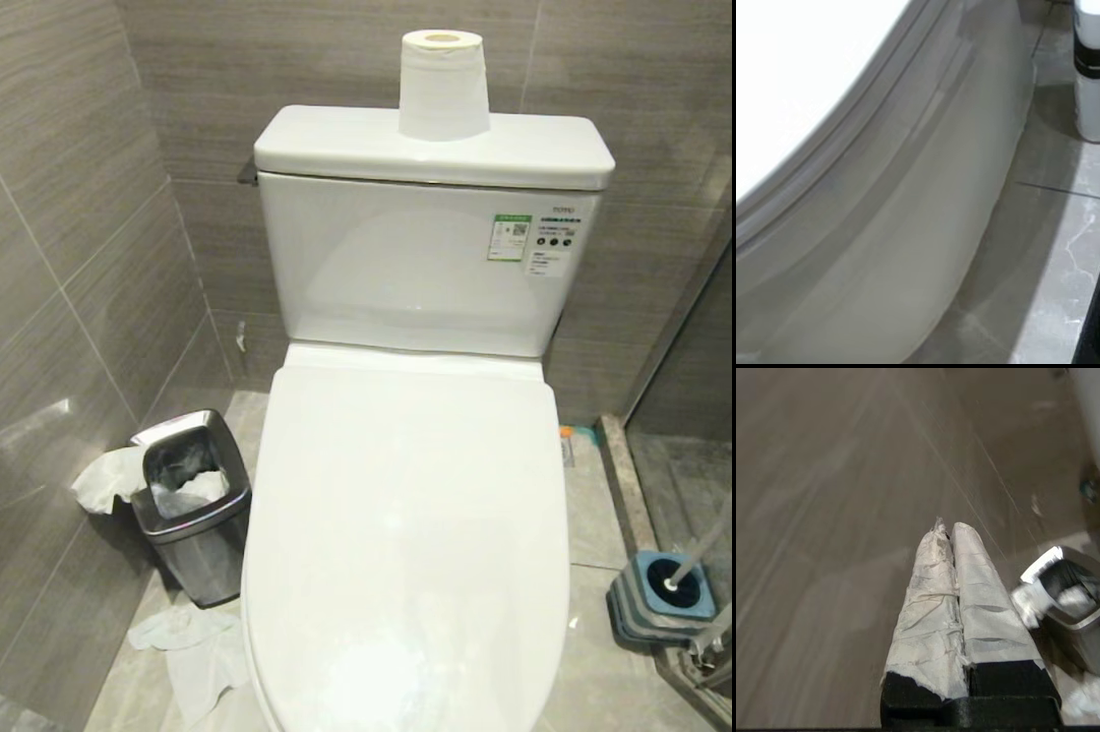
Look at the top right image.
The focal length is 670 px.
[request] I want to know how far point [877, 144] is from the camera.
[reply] 46 cm
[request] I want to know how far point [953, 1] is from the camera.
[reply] 49 cm
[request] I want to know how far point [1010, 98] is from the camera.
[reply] 87 cm
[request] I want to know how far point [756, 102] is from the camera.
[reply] 41 cm
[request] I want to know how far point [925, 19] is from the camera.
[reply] 46 cm
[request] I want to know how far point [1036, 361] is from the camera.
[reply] 72 cm
